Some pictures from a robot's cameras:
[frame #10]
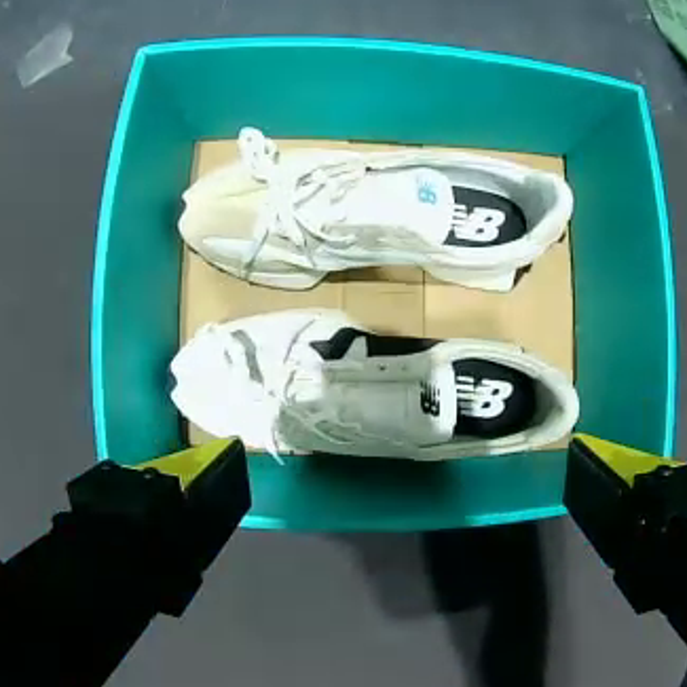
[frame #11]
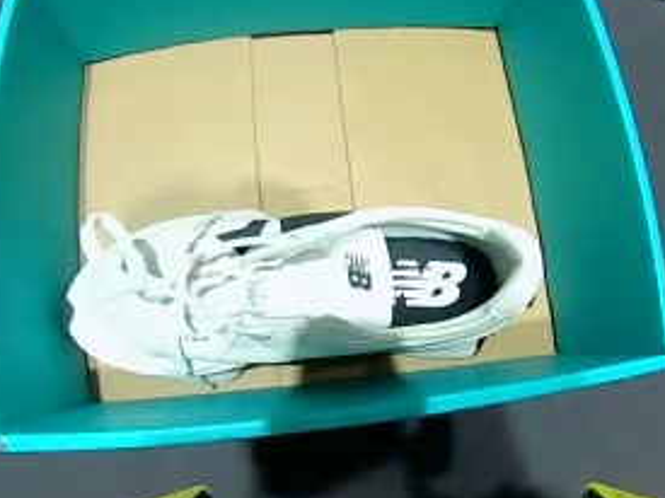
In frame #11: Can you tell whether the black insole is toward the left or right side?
right
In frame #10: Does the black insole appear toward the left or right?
right
